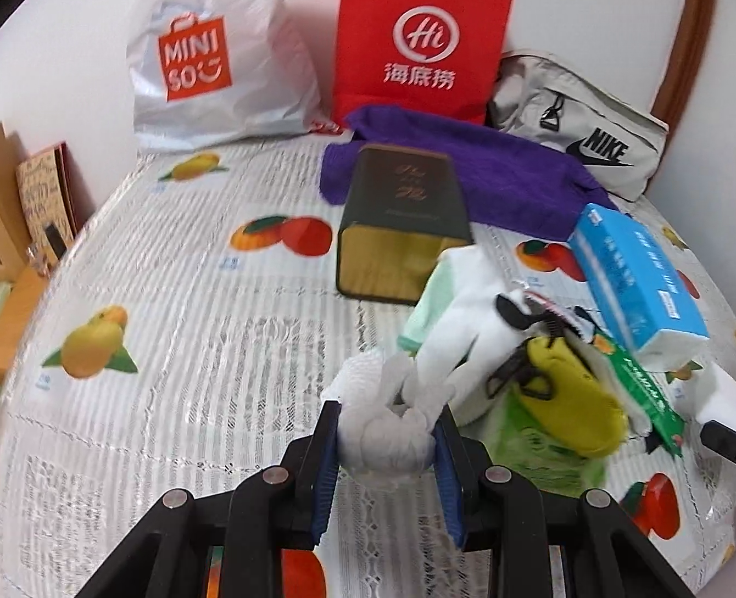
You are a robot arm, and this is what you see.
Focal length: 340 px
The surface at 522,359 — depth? 14.3 centimetres
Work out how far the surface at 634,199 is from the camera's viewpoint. 46.0 centimetres
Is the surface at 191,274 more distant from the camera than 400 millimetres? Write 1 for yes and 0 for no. 0
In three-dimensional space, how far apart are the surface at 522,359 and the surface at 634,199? 56.7 centimetres
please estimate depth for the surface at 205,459 14.4 centimetres
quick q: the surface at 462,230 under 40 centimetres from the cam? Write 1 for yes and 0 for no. 1
